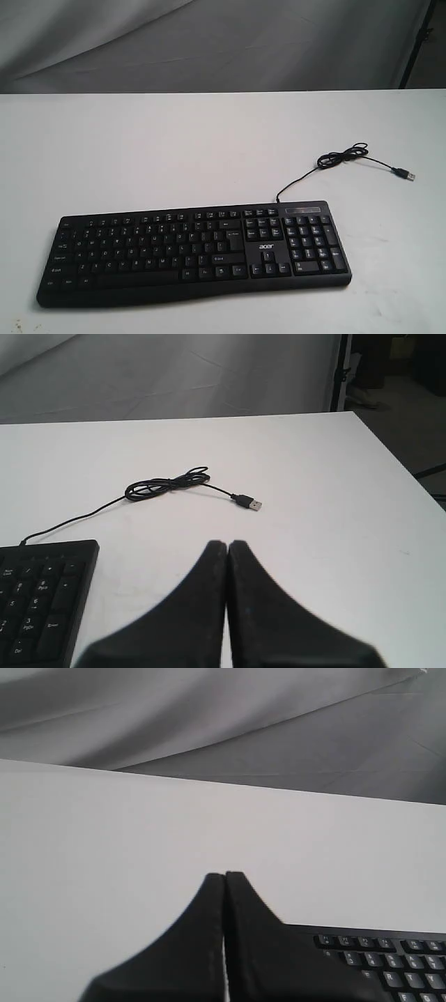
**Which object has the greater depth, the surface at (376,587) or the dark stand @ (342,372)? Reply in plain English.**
Comparing the dark stand @ (342,372) and the surface at (376,587), the more distant object is the dark stand @ (342,372).

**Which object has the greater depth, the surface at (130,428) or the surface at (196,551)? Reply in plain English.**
Comparing the surface at (196,551) and the surface at (130,428), the more distant object is the surface at (130,428).

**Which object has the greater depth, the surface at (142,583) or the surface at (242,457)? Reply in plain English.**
Comparing the surface at (242,457) and the surface at (142,583), the more distant object is the surface at (242,457).

